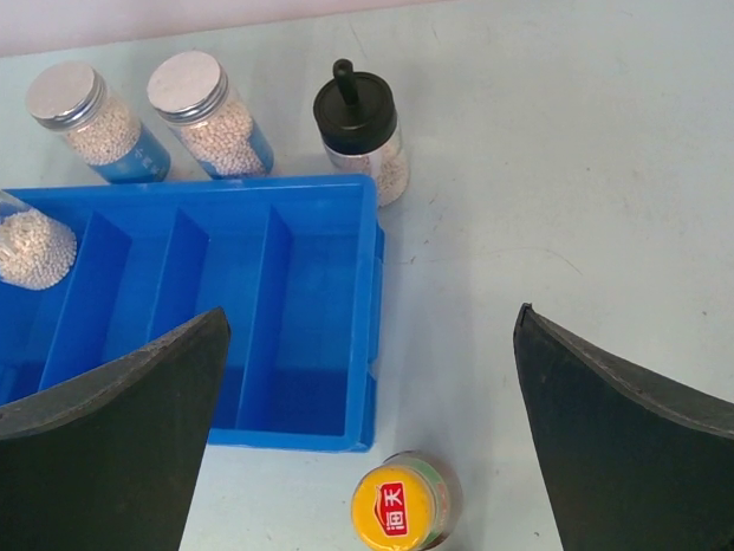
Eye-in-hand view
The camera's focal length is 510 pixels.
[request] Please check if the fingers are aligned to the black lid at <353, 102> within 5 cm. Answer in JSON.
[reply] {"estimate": false}
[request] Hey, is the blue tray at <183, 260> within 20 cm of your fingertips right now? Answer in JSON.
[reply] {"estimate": false}
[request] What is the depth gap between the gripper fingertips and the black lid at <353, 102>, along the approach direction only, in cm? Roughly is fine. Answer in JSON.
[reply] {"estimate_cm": 25}
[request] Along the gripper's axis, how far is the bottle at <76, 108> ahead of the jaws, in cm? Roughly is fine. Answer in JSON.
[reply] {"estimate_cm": 24}
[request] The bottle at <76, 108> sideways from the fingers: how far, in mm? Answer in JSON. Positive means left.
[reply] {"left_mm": 216}
